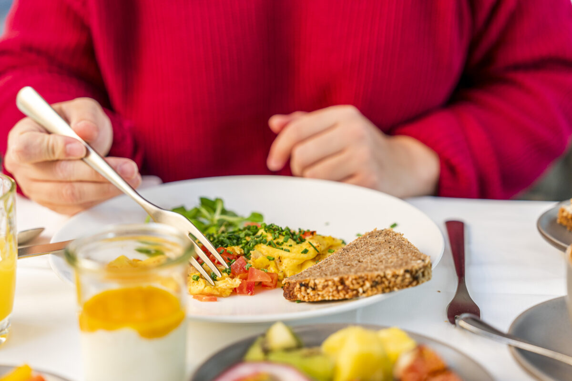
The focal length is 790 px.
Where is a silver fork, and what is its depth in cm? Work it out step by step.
Position in the image: (107, 172)
Opposite edges: (17, 93), (227, 268)
Span in the image = √((227 − 17)² + (268 − 93)²) = 273 px
Physical span ≈ 19.7 cm
Distance = focal length × physical span ÷ span in the image = 790 × 19.7 ÷ 273 = 57.0 cm
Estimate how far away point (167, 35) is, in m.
0.725
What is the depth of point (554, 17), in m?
0.754
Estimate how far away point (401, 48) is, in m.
0.724
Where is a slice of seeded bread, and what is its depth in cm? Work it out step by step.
Position in the image: (361, 270)
Opposite edges: (283, 289), (426, 255)
Span in the image = √((426 − 283)² + (289 − 255)²) = 147 px
Physical span ≈ 8.8 cm
Distance = focal length × physical span ÷ span in the image = 790 × 8.8 ÷ 147 = 47.3 cm
